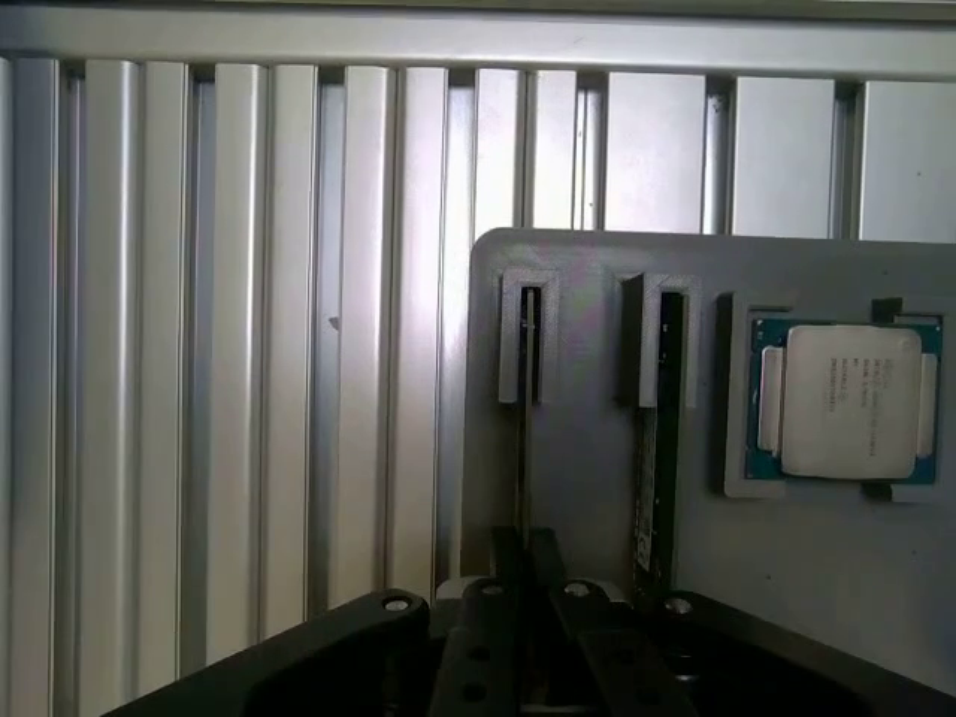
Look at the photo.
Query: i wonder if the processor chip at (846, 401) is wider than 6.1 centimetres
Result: No.
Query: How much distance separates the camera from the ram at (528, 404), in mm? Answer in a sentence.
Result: The range from the camera to the ram at (528, 404) is 155 millimetres.
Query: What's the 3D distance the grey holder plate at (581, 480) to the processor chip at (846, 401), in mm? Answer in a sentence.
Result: The distance from the grey holder plate at (581, 480) to the processor chip at (846, 401) is 75 millimetres.
